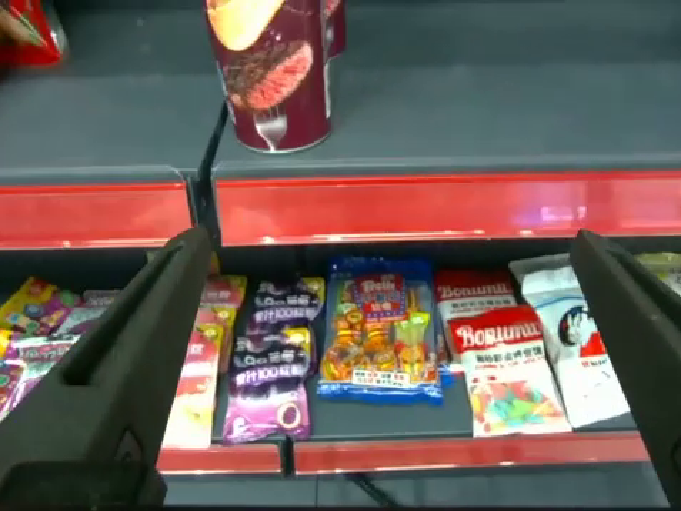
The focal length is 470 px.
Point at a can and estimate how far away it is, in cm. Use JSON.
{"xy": [266, 30], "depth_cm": 24.2}
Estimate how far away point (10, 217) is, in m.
0.29
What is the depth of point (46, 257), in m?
0.75
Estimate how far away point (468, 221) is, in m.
0.28
